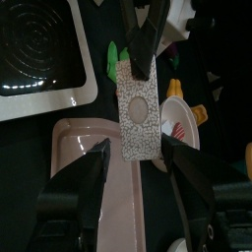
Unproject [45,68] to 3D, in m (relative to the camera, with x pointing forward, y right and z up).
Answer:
(0.206, -0.109, 0.057)

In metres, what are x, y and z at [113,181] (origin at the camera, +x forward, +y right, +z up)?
(0.267, -0.023, -0.073)

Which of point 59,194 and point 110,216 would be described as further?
point 110,216

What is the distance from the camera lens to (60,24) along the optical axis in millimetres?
233

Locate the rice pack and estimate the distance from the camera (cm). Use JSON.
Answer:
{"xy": [138, 110], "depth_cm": 13.2}

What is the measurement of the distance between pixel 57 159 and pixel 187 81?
38.5 centimetres

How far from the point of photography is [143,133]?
0.133m

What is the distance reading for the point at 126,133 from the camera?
13.6 centimetres

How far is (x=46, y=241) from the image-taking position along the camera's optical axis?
0.065 m

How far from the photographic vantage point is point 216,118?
1.611 ft

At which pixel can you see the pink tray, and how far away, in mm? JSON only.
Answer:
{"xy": [119, 197], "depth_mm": 267}

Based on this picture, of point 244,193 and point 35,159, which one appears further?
point 35,159

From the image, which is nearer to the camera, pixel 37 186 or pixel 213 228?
pixel 213 228

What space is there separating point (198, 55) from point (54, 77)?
1.504 feet

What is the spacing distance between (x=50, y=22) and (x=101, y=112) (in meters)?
0.131

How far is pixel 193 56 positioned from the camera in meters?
0.504

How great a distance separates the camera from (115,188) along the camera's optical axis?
26.6 centimetres

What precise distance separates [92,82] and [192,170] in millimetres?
197

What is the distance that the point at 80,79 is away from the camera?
23.5cm
